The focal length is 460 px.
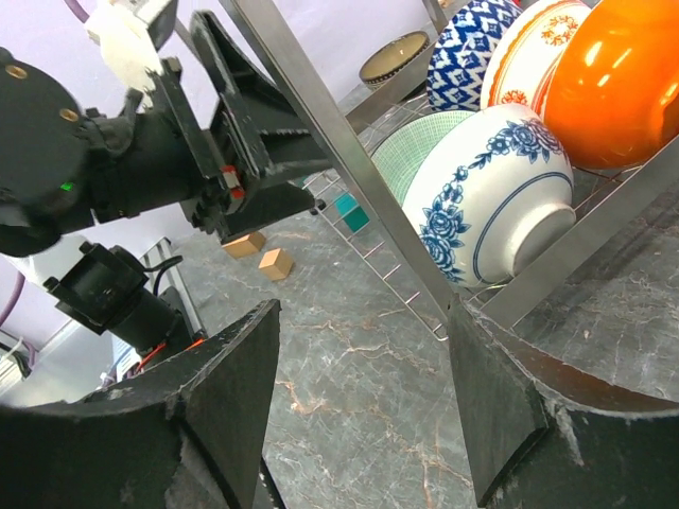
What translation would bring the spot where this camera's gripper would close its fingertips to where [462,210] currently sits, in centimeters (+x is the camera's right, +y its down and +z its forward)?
(5.6, -4.0, 8.5)

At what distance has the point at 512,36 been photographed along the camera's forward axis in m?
0.311

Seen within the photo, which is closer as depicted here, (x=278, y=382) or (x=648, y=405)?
(x=648, y=405)

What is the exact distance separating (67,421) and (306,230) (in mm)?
535

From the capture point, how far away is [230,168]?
10.52 inches

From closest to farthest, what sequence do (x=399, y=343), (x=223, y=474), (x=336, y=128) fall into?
(x=223, y=474) < (x=336, y=128) < (x=399, y=343)

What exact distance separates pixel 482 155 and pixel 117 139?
192 millimetres

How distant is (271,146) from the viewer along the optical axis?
26.4 centimetres

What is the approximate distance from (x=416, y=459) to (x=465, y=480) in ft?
0.121

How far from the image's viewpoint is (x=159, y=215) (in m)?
0.838

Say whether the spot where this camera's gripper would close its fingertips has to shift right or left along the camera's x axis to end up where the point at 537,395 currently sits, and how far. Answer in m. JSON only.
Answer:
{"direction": "right", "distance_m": 0.024}

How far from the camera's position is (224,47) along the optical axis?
257mm

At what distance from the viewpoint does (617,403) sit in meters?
0.063

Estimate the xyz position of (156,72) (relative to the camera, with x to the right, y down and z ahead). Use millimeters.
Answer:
(-105, -105, 270)

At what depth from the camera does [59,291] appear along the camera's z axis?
18.66 inches

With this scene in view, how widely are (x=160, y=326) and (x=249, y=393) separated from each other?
486mm

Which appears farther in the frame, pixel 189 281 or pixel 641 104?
pixel 189 281

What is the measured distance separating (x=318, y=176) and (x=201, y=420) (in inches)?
22.27

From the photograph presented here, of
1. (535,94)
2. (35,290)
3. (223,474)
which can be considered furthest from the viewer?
(35,290)

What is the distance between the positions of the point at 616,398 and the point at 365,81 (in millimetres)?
652

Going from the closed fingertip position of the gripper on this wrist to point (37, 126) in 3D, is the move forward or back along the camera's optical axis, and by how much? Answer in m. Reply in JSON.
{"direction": "forward", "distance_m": 0.030}

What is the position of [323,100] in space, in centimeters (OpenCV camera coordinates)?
(-0.5, -4.9, 14.7)

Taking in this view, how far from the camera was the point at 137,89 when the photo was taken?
0.299 m

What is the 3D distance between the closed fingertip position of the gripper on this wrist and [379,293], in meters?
0.275

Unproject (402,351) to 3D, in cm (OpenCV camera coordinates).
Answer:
(5.0, 7.7, 35.9)

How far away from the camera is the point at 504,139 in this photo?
0.761ft

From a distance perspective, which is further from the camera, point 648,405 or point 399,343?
point 399,343
